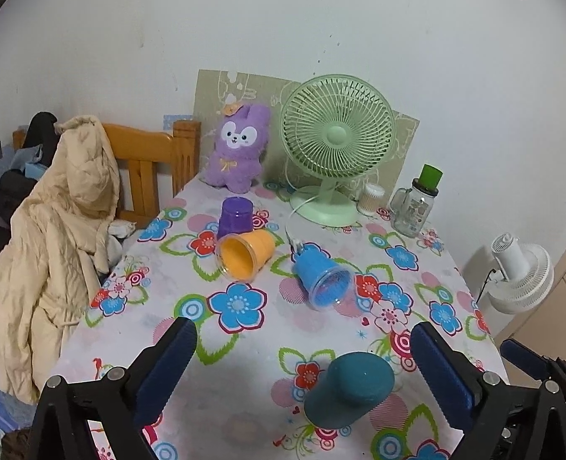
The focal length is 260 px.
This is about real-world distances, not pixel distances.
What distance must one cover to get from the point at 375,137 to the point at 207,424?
507 mm

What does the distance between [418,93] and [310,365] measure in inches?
26.49

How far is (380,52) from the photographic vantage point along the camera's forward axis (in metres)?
0.50

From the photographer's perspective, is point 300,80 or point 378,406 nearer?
point 378,406

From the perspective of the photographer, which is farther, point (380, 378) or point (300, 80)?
point (300, 80)

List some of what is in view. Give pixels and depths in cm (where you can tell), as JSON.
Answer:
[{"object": "green desk fan", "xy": [332, 150], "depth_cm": 45.4}, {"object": "beige coat", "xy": [56, 238]}, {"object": "small swab jar", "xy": [372, 201], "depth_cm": 64.6}, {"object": "teal cup", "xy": [351, 389], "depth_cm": 17.2}, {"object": "orange cup", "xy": [246, 255]}, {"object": "purple cup", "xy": [236, 217], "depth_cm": 42.2}]

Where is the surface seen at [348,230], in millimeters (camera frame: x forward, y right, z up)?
(585, 151, 1)

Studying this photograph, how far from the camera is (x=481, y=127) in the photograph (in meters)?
0.55

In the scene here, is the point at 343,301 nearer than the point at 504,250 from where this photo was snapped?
Yes

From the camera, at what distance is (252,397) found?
24.8cm

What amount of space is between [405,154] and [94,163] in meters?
0.86

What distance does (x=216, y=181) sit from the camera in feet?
2.06

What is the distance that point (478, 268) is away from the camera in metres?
0.83

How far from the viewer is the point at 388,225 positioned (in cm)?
64.6

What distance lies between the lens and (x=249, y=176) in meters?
0.62

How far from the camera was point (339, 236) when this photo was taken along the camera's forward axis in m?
0.56

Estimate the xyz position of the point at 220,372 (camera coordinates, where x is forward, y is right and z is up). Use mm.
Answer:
(268, -77, -168)

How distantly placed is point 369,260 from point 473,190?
1.674 ft
